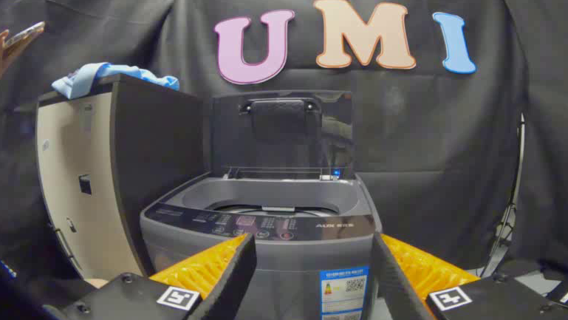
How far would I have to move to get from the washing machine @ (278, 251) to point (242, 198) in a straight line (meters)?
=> It comes to 0.264m.
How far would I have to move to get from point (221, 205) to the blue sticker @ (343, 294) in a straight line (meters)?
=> It comes to 0.346m.
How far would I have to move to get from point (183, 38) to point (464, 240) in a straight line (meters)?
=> It comes to 1.445m.
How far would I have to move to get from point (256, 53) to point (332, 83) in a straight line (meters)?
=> It comes to 0.285m.
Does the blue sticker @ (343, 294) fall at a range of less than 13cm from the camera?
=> no
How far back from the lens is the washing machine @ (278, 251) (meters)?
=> 0.292m or so.
